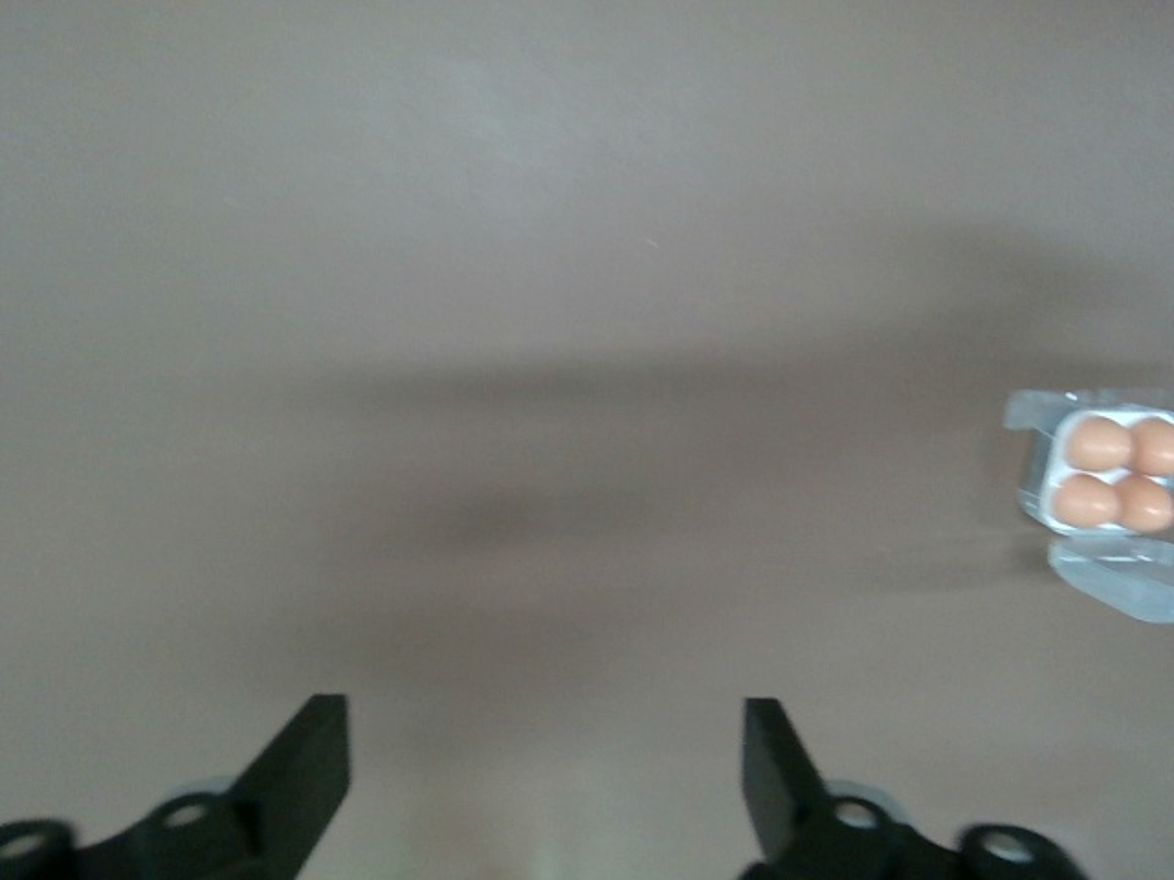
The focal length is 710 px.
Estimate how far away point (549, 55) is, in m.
0.450
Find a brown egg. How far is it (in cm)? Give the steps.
Pixel: (1097, 440)
Edges: (1068, 443), (1130, 443)
Apparent size = 1130 - 1068 = 62 px
Actual size ≈ 4.5 cm
Distance from the camera = focal length * actual size / apparent size = 710 * 4.5 / 62 = 51.5 cm
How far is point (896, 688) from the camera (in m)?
0.623
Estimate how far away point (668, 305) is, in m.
0.505
